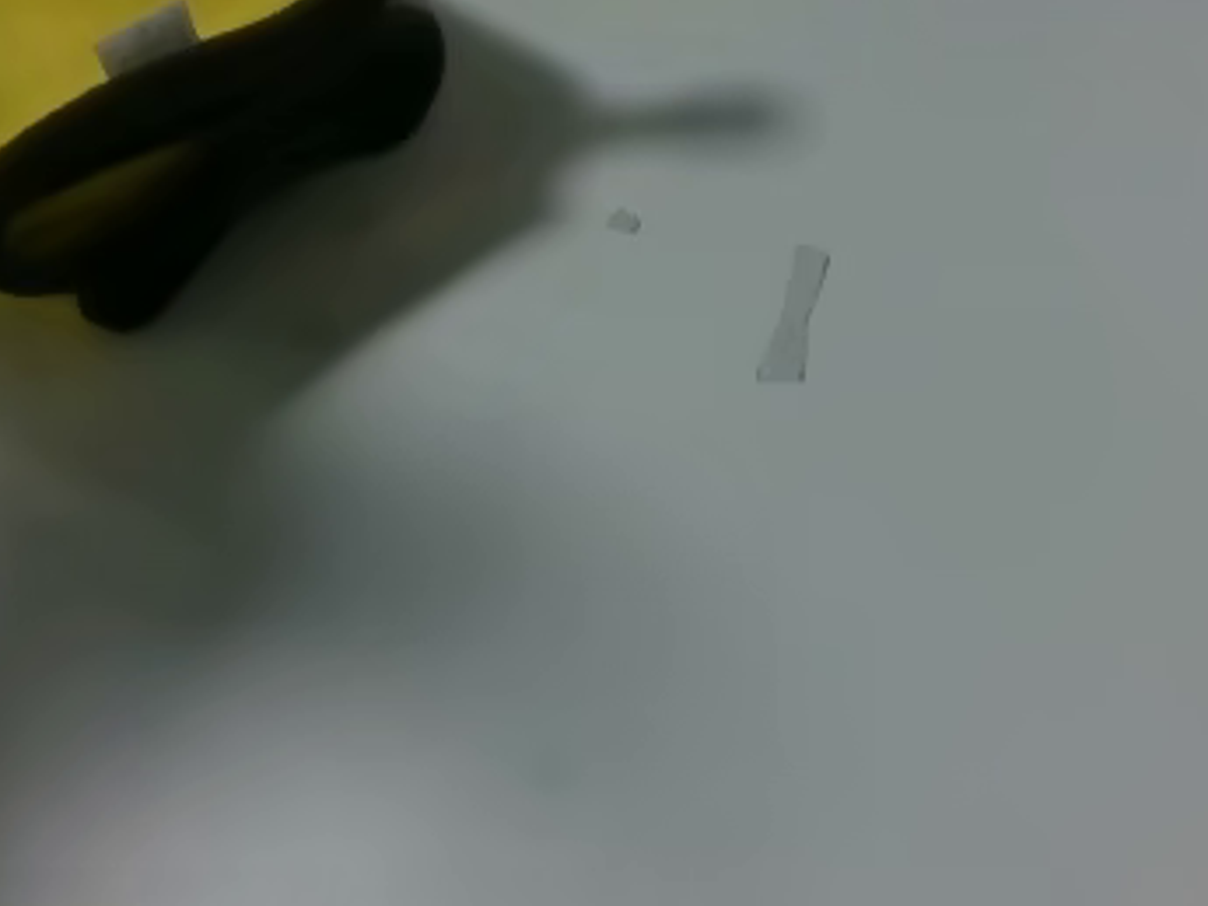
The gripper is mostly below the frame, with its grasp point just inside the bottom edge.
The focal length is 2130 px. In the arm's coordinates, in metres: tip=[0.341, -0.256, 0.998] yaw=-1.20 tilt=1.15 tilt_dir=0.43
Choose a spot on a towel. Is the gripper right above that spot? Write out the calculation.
Towel: at (5, 47)
Spot straight below the gripper: below the picture
Gap right in the picture: about -0.142 m
Gap up in the picture: about 0.301 m
Picture right, in the arm's axes = (cos(yaw), sin(yaw)) = (cos(-1.20), sin(-1.20)) = (0.362, -0.932)
Picture up, in the arm's axes = (-sin(yaw), cos(yaw)) = (0.932, 0.362)
Move = gap right * picture right + gap up * picture up = -0.142 * (0.362, -0.932) + 0.301 * (0.932, 0.362) = (0.229, 0.241) m
New position = tip + move = (0.341, -0.256) + (0.229, 0.241) = (0.570, -0.015) m
Length of the move = sqrt(0.229^2 + 0.241^2) = 0.332 m
Lined up (within 0.02 m)? 0.332 >= 0.02, so no
